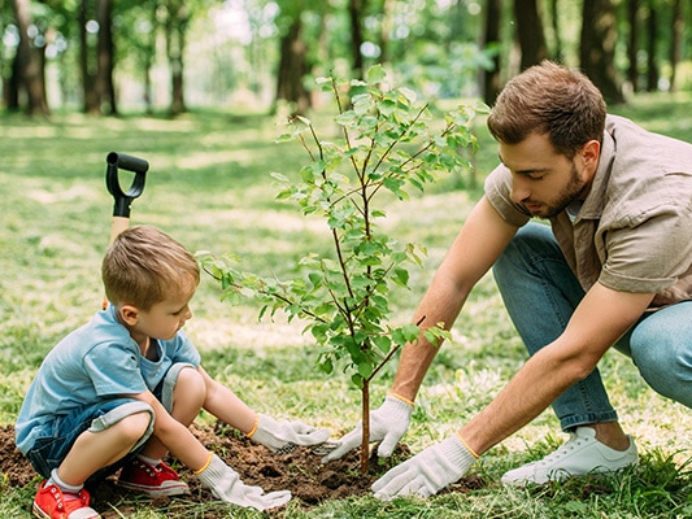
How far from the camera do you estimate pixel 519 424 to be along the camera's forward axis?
2.69 metres

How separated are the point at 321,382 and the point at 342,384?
11cm

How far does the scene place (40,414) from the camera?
2.78 meters

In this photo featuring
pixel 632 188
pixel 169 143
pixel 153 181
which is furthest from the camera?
pixel 169 143

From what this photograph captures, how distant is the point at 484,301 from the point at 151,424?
3.47m

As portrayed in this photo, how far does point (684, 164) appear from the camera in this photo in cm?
259

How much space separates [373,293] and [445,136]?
54cm

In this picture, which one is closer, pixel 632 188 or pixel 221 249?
pixel 632 188

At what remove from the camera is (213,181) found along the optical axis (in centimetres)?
1279

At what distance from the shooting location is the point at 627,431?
3.48 m

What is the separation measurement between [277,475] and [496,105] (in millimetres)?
1516

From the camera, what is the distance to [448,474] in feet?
9.04

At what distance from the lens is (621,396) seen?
389 cm

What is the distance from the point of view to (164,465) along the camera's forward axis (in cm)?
301

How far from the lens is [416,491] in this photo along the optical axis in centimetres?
277

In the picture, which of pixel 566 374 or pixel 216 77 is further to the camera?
pixel 216 77

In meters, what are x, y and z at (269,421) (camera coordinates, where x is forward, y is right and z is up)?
(3.27, -0.29, -0.60)

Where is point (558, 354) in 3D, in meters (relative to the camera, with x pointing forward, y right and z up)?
(2.59, 0.64, -0.29)

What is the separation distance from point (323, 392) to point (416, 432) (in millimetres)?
689

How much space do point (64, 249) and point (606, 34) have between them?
12.8m

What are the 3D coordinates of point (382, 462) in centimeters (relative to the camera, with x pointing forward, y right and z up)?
(313, 13, -73)

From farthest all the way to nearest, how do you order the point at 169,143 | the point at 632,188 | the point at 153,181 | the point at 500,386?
1. the point at 169,143
2. the point at 153,181
3. the point at 500,386
4. the point at 632,188

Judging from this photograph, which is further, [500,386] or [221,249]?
[221,249]
